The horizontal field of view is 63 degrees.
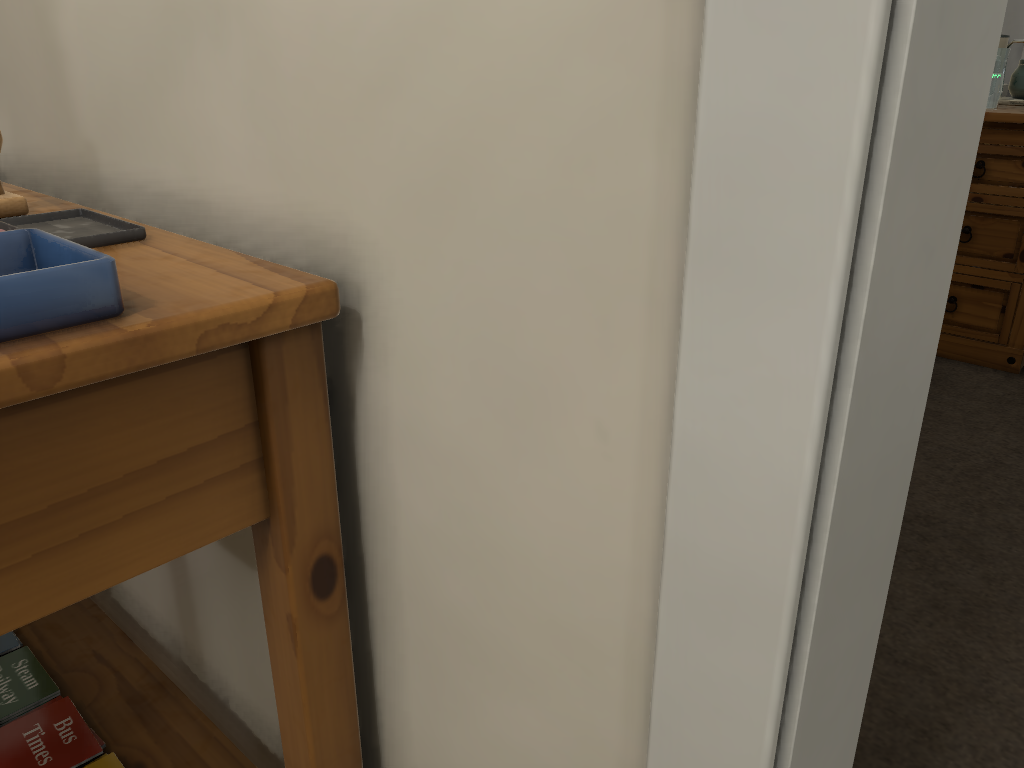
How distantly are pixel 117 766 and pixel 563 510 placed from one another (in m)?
0.59

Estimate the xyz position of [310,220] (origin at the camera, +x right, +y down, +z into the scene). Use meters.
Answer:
(-0.125, -0.102, 0.517)

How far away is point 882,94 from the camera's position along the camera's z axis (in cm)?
27.2

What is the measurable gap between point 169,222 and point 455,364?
1.067ft

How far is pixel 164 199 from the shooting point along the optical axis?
64.5cm

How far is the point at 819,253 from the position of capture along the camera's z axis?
29.0 cm

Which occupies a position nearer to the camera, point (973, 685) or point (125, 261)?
point (125, 261)

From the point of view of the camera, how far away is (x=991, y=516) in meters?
1.79

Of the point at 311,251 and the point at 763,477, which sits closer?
the point at 763,477

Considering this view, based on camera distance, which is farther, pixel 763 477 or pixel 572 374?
pixel 572 374

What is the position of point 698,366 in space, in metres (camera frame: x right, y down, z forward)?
(0.076, -0.007, 0.337)

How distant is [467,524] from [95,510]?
7.95 inches

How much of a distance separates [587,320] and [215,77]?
32.9 cm

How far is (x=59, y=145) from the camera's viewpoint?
0.76m

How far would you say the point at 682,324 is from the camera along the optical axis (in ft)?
1.11

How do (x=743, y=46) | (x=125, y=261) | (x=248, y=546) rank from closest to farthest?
(x=743, y=46) → (x=125, y=261) → (x=248, y=546)

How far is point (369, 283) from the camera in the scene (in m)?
0.49

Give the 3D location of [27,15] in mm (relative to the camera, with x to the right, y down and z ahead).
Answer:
(-423, -322, 726)

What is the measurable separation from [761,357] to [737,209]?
0.185 feet

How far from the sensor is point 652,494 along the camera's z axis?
388 millimetres

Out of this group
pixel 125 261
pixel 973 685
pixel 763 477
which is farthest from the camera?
pixel 973 685

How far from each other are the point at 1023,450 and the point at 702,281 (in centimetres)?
214.2

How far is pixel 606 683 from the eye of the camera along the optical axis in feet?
1.47
